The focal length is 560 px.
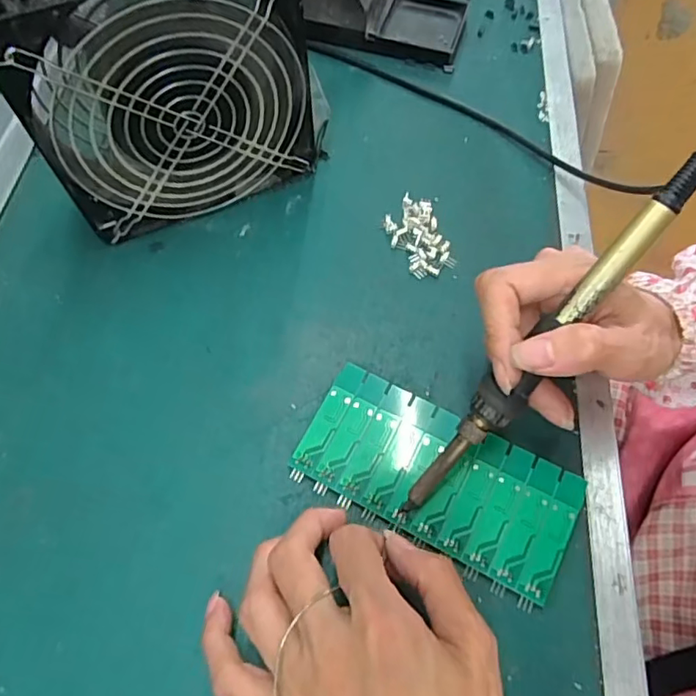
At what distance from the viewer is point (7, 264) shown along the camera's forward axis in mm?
356

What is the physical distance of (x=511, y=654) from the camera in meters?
0.26

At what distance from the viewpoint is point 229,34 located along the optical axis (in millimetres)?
277

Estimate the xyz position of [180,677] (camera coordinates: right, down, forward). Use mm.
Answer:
(-74, 146, 261)

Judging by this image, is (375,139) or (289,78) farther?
(375,139)

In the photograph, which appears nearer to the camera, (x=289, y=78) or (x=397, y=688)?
(x=397, y=688)

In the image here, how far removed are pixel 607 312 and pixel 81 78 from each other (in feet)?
0.86

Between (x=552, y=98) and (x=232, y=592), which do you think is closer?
(x=232, y=592)

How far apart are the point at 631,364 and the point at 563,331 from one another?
0.112 feet

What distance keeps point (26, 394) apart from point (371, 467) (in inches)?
7.73

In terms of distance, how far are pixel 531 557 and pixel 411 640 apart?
0.294 feet

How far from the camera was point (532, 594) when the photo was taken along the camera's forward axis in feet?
0.87

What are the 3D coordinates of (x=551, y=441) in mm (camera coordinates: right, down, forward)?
(105, 48, 288)

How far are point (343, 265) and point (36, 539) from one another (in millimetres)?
222

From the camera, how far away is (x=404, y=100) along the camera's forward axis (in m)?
0.42

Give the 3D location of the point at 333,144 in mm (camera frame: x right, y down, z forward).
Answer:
(-10, -147, 401)

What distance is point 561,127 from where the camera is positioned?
0.40m

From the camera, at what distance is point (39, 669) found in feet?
0.87

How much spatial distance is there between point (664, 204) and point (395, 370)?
161 mm

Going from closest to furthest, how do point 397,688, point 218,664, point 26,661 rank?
point 397,688, point 218,664, point 26,661

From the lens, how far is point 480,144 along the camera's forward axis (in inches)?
15.75

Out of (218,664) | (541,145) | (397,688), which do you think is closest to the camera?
(397,688)

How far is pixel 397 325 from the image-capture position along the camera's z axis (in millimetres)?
339
